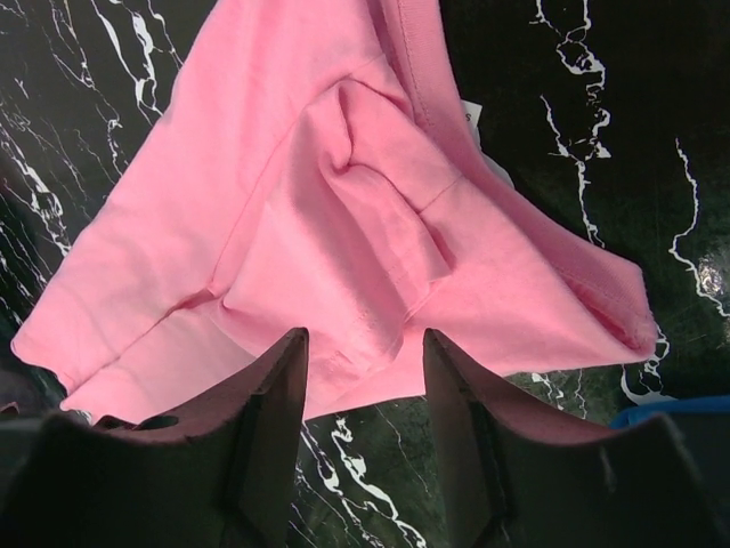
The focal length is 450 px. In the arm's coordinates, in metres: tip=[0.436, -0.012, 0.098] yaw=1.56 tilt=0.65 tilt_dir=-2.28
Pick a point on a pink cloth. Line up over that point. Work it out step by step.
Pink cloth: at (313, 188)
Where the gripper would land: (441, 261)
Offset right in the image: about -0.059 m
Offset up in the image: about 0.028 m
Image right, in the arm's axes = (cos(yaw), sin(yaw)) = (cos(1.56), sin(1.56)) = (0.011, 1.000)
Image up, in the arm's axes = (-sin(yaw), cos(yaw)) = (-1.000, 0.011)
Move = offset right * image right + offset up * image up = -0.059 * (0.011, 1.000) + 0.028 * (-1.000, 0.011) = (-0.029, -0.059) m
New position = tip + move = (0.436, -0.012) + (-0.029, -0.059) = (0.407, -0.071) m
Length of the move = sqrt((-0.029)^2 + (-0.059)^2) = 0.066 m
Lined up already (within 0.02 m)? 0.066 >= 0.02, so no
